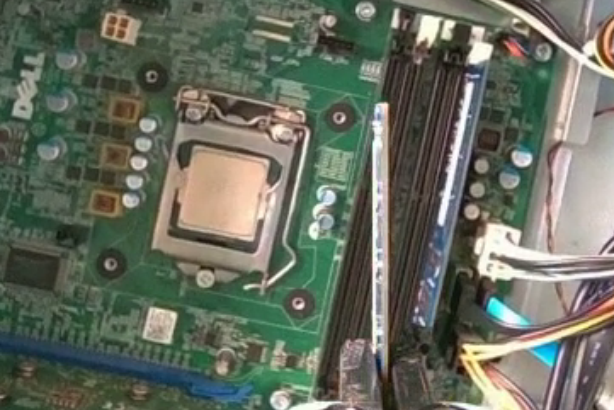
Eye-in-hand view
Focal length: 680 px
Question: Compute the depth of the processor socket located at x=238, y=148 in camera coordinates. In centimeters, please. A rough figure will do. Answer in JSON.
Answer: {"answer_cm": 26}

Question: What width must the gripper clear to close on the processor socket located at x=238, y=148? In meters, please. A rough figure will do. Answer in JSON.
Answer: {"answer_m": 0.05}

